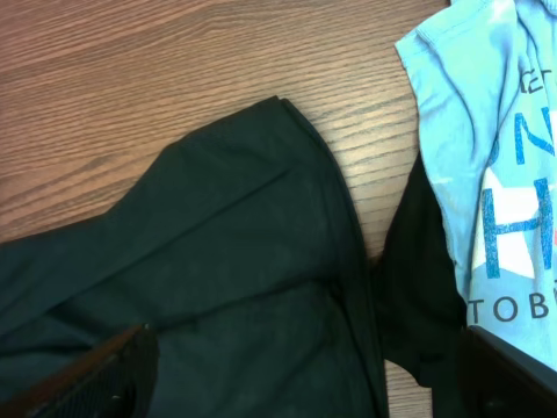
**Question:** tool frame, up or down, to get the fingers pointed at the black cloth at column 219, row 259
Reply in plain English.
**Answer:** To aim directly at the black cloth at column 219, row 259, the end effector must shift, in its own frame, down.

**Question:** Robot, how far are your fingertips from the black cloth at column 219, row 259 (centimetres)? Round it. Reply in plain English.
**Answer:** The straight-line distance between the gripper tips and the black cloth at column 219, row 259 is 22 cm.

